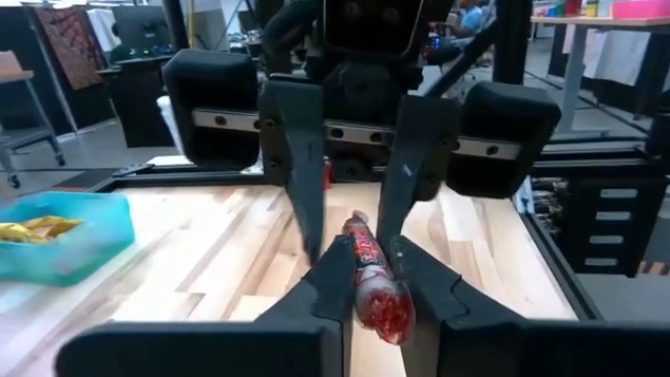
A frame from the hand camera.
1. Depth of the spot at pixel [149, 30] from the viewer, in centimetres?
376.5 cm
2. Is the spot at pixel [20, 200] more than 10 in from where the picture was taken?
yes
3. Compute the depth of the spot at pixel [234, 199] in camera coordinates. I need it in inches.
23.1 in
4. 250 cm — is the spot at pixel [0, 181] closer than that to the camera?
no
